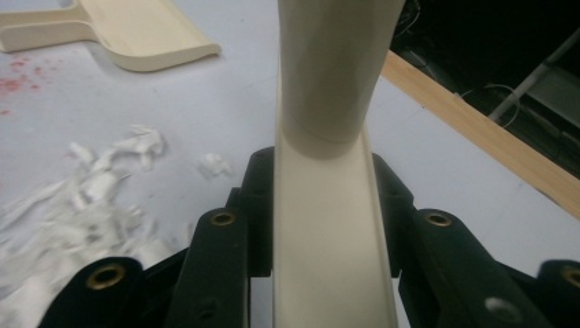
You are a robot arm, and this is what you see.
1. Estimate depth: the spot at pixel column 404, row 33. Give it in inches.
Approx. 68.0 inches.
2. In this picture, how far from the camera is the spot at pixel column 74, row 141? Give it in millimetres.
Approx. 220 millimetres.
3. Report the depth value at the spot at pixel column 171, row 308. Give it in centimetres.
Approx. 4.9 centimetres.
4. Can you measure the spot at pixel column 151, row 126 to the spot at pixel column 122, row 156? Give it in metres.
Approx. 0.035 metres.
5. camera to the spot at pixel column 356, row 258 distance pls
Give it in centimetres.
Approx. 7.1 centimetres.
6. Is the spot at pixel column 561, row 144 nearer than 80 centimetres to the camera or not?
No.
